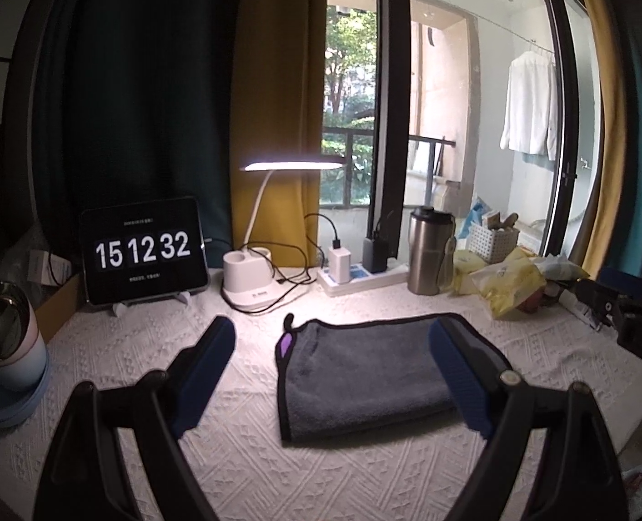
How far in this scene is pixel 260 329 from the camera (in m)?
0.412

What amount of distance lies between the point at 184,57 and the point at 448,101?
2.458m

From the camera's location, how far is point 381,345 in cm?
37.0

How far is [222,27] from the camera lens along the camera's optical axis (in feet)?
1.091

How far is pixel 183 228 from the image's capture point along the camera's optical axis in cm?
47.6

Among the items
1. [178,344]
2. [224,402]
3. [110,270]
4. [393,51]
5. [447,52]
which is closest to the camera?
[224,402]

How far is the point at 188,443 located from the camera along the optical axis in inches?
8.49

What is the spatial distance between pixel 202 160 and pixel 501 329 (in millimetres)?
611

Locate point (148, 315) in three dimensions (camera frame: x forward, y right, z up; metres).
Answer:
(0.405, -0.295, -0.096)

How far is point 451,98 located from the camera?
2.007 m

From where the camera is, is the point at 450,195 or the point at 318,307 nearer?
the point at 318,307

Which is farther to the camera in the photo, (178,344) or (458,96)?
(458,96)

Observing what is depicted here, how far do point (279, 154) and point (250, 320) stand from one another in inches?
10.99

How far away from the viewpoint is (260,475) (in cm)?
19.7

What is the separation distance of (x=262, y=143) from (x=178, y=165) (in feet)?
0.557

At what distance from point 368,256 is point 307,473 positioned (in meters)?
0.415

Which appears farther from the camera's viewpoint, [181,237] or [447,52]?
[447,52]

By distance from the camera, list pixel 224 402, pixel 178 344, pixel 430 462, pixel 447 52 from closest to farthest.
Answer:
pixel 430 462, pixel 224 402, pixel 178 344, pixel 447 52

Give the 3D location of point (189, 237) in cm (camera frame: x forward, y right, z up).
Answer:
(48.1, -24.7, 4.1)

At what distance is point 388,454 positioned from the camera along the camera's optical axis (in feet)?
0.729

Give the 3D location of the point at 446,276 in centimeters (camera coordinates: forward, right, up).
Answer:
(48.2, 23.3, -3.2)

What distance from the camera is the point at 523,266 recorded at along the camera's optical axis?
1.253 feet

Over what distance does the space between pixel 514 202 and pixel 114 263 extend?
111.90 inches
